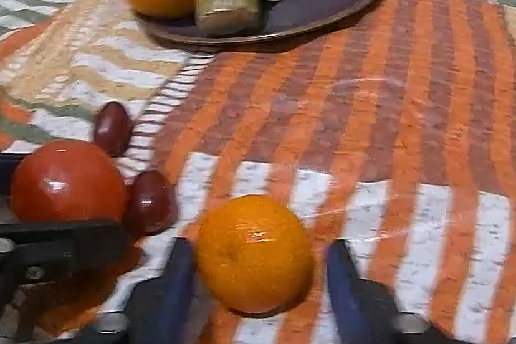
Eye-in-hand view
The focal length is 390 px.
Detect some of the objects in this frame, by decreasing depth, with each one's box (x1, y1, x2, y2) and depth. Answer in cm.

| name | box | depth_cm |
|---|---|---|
| dark red date | [93, 100, 133, 158] | 17.5 |
| dark red date | [123, 170, 178, 236] | 14.4 |
| orange fruit | [195, 195, 313, 316] | 10.8 |

